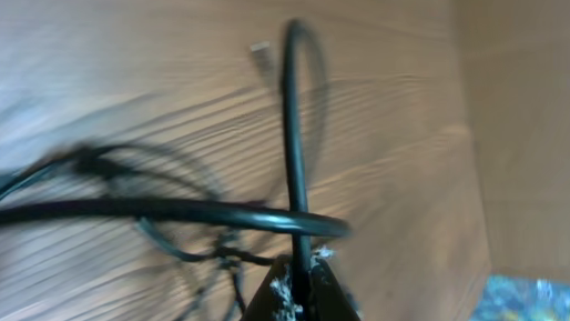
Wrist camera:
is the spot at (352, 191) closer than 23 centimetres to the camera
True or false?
false
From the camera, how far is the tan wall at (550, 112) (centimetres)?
80.7 centimetres
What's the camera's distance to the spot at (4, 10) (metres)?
0.220 metres
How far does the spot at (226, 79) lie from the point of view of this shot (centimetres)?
33.8 centimetres
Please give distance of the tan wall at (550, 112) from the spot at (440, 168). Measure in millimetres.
340 millimetres
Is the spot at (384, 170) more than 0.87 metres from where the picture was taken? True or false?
false
